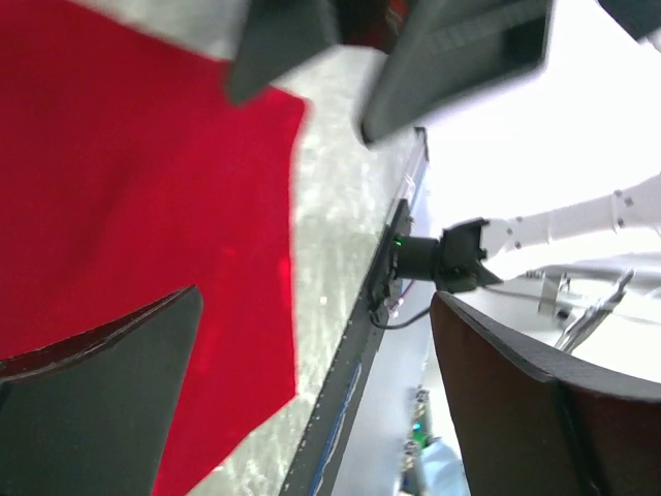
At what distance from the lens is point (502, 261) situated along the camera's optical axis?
0.48m

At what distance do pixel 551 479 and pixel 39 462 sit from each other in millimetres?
89

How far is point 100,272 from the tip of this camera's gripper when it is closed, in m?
0.10

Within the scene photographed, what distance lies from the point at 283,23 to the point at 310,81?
0.498 ft

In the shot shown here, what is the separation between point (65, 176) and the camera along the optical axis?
0.16 metres

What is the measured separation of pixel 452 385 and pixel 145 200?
157 mm

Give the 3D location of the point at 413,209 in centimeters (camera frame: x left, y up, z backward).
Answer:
(-14.6, 7.1, -69.9)

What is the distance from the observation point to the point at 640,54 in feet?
1.83

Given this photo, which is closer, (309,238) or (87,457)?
(87,457)

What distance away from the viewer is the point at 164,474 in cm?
21.4

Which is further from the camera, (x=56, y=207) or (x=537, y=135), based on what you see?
(x=537, y=135)

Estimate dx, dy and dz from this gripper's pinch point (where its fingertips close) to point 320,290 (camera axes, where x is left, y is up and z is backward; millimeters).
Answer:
(2, -21, -239)

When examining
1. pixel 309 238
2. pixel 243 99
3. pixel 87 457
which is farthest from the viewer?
pixel 309 238

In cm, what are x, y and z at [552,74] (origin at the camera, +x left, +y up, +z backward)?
(-34.1, 26.8, -61.2)

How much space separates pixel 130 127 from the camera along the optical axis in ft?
0.59

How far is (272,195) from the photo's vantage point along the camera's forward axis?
289mm

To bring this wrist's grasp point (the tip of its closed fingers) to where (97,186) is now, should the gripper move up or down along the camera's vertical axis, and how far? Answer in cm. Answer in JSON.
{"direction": "up", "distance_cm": 4.5}

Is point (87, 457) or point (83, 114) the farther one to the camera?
point (83, 114)

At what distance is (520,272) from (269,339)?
337 millimetres

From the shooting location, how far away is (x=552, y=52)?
0.59m

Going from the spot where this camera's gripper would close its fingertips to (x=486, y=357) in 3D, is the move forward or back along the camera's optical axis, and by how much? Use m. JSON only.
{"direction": "back", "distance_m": 0.054}

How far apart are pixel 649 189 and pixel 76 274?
460mm

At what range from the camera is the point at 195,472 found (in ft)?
0.78

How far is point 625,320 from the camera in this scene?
2.727 ft

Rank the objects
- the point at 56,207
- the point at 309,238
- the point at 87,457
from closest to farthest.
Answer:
the point at 87,457
the point at 56,207
the point at 309,238

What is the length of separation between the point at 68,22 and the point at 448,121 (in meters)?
0.67

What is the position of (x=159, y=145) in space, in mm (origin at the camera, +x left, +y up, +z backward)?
(82, 51, -195)
